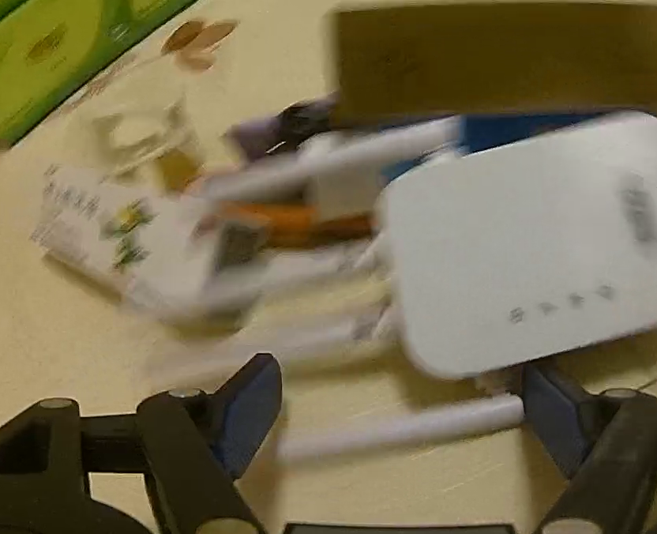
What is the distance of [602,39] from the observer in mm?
160

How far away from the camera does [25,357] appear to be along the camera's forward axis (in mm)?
239

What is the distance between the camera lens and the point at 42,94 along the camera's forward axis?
1.229 ft

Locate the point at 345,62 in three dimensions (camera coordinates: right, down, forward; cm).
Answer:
(0.4, -5.9, 16.4)

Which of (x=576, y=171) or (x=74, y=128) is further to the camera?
(x=74, y=128)

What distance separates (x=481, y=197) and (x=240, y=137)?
11.5cm

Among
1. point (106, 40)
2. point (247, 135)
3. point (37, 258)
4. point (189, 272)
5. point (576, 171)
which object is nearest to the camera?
point (576, 171)

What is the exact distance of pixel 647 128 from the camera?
5.69 inches

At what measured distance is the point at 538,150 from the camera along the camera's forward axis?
0.495 ft

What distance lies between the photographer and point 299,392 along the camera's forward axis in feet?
0.616

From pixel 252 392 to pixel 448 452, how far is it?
0.064 meters

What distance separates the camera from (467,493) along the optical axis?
0.493 ft

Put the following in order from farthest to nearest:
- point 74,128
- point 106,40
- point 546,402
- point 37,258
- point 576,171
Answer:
point 106,40
point 74,128
point 37,258
point 576,171
point 546,402

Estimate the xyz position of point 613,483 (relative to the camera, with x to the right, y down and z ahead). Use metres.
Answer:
(0.037, 0.030, 0.069)

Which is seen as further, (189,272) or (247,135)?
(247,135)

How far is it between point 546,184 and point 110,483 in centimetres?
16.5

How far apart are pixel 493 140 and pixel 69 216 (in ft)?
0.590

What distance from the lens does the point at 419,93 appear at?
0.166m

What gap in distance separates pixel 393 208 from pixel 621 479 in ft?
0.344

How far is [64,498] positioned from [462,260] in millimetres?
114

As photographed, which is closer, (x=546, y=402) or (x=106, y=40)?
(x=546, y=402)

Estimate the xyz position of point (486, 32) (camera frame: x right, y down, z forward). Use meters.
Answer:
(0.046, -0.069, 0.160)

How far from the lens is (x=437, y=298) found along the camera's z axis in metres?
0.152
